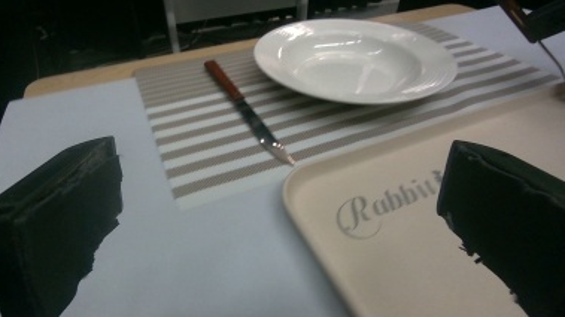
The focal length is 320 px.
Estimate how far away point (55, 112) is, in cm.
34.3
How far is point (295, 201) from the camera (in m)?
0.234
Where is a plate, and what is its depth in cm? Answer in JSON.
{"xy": [346, 60], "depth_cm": 40.4}
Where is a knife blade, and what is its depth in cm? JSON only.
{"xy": [267, 140], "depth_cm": 29.2}
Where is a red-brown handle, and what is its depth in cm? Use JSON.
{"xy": [215, 69], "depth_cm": 39.0}
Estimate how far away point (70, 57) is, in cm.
180.1
